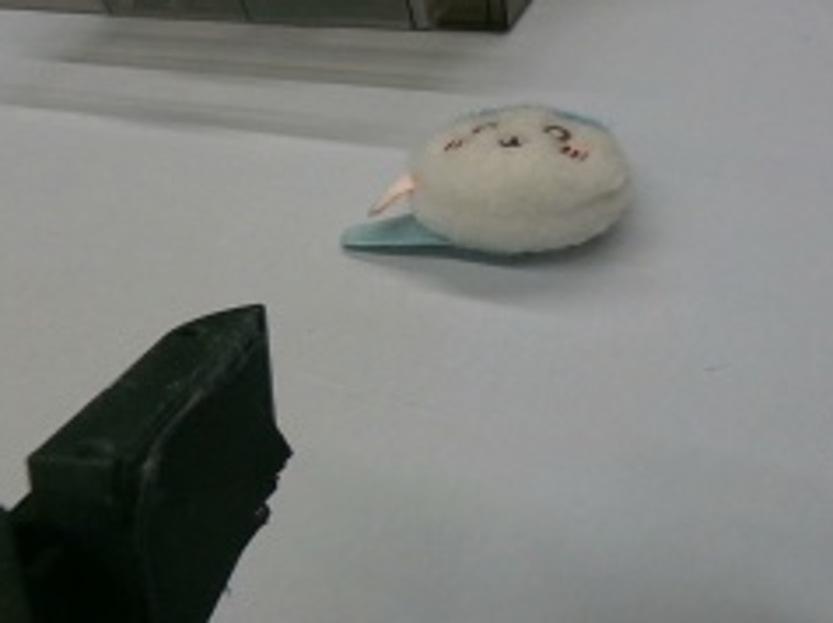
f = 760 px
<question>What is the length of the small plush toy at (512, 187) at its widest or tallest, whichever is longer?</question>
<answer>About 2.6 in.</answer>
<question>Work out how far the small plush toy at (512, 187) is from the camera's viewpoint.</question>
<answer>About 8.0 in.</answer>
